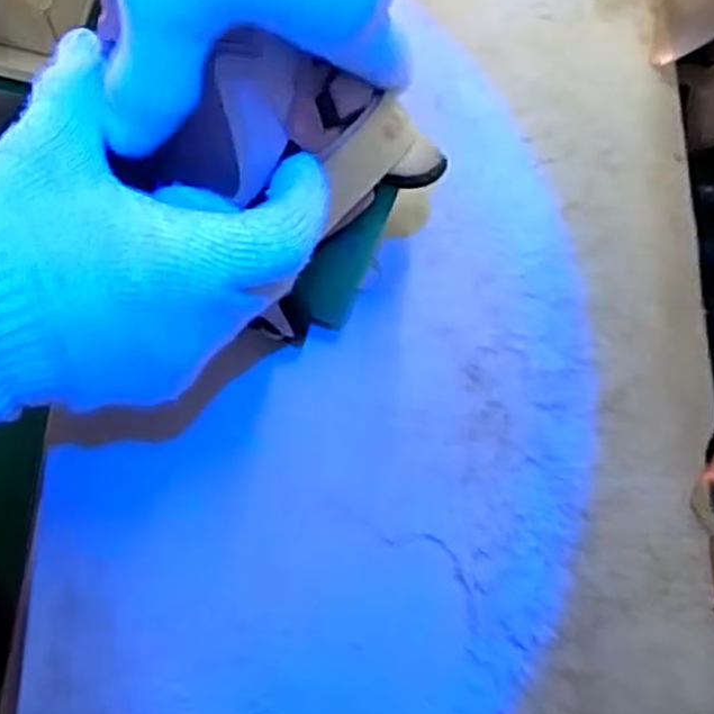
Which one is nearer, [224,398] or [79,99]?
[79,99]

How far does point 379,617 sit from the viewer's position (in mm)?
370

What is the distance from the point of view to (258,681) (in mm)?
355

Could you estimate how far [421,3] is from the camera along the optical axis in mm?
466

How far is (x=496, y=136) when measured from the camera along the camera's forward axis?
0.44 metres

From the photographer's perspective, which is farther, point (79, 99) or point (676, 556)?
point (676, 556)

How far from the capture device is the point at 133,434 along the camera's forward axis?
0.38 meters

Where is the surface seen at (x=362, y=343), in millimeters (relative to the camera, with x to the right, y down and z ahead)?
(2, -6, 403)

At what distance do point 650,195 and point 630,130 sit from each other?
37 mm

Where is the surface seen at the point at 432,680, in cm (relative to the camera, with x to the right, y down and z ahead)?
(3.0, 13.2, 36.6)

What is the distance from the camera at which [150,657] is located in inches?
13.78

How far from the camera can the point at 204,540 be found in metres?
0.37

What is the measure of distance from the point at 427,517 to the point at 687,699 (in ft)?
0.41

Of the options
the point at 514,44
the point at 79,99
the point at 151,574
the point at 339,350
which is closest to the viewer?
the point at 79,99

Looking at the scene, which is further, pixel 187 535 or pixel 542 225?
pixel 542 225

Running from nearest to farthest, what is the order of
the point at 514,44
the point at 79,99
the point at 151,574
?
1. the point at 79,99
2. the point at 151,574
3. the point at 514,44

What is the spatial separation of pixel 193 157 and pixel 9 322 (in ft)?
0.31

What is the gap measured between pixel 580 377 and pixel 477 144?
127 millimetres

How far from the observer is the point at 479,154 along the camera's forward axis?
440 mm

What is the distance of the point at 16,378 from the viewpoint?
0.28m

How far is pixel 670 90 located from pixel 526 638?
28.8 centimetres

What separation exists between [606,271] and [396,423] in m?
0.13

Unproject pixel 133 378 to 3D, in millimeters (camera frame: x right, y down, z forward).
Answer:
(-78, 7, 296)
